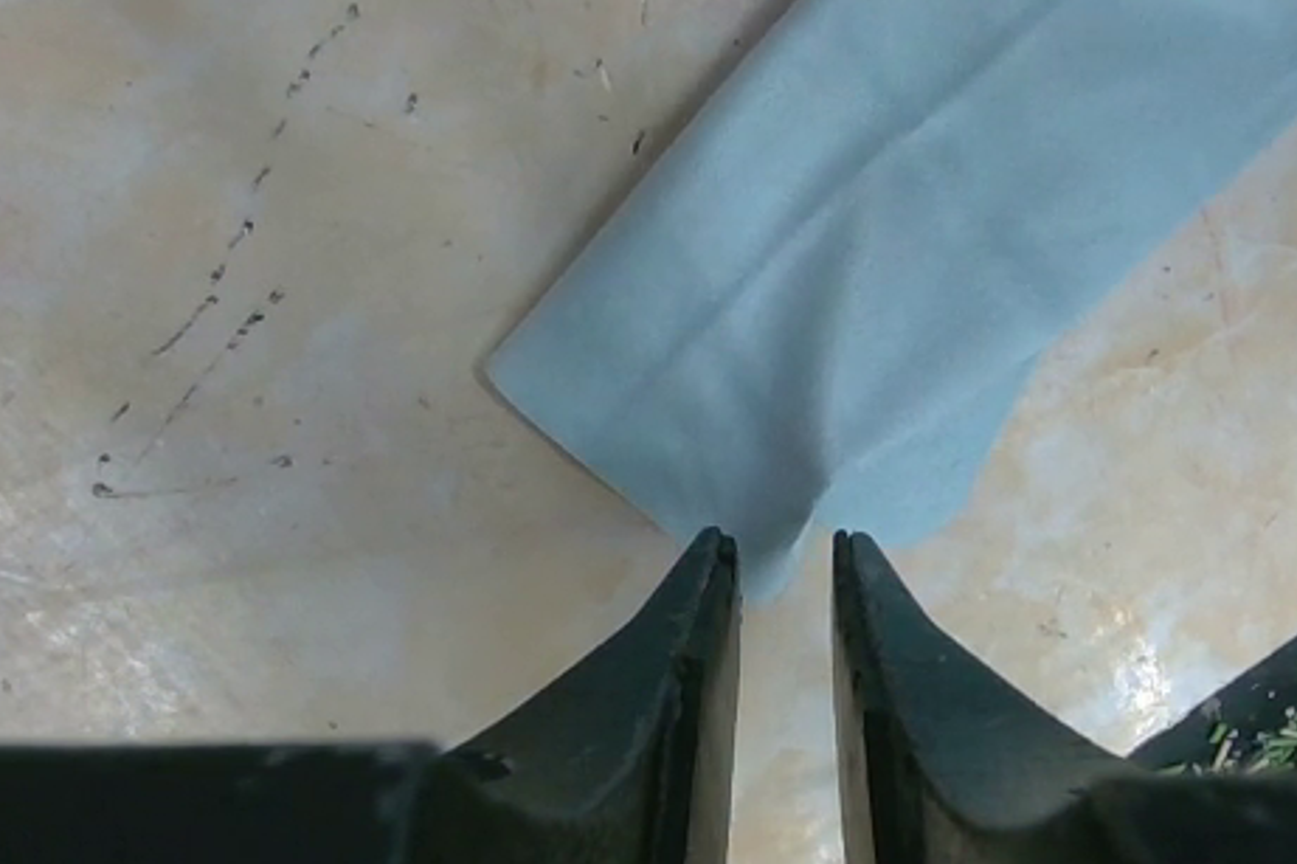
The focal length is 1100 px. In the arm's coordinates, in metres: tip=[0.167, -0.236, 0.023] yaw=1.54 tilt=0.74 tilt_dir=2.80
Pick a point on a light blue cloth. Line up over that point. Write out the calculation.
Light blue cloth: at (1081, 26)
Where the gripper would land: (771, 546)
Offset right in the picture ~ 0.045 m
Offset up in the picture ~ 0.072 m
Picture right, in the arm's axes = (cos(yaw), sin(yaw)) = (cos(1.54), sin(1.54)) = (0.031, 1.000)
Picture up, in the arm's axes = (-sin(yaw), cos(yaw)) = (-1.000, 0.031)
Move = offset right * picture right + offset up * picture up = 0.045 * (0.031, 1.000) + 0.072 * (-1.000, 0.031) = (-0.071, 0.047) m
Target = tip + move = (0.167, -0.236) + (-0.071, 0.047) = (0.096, -0.189) m
Distance to move = sqrt((-0.071)**2 + 0.047**2) = 0.085 m
Lined up to begin with (within 0.02 m)? 0.085 >= 0.02, so no
